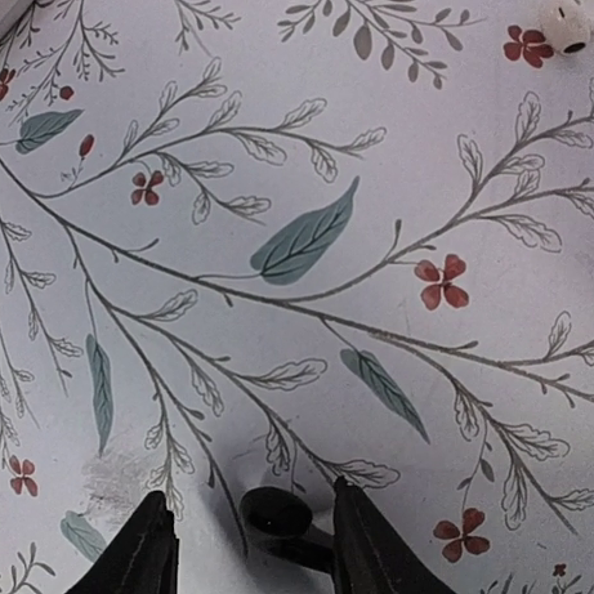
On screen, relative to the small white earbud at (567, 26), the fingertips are lower.
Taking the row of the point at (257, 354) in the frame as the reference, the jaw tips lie below it.
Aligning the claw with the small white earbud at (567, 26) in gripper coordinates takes 89 millimeters to the right and 116 millimeters up.
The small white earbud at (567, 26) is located 154 millimeters from the end effector's fingertips.
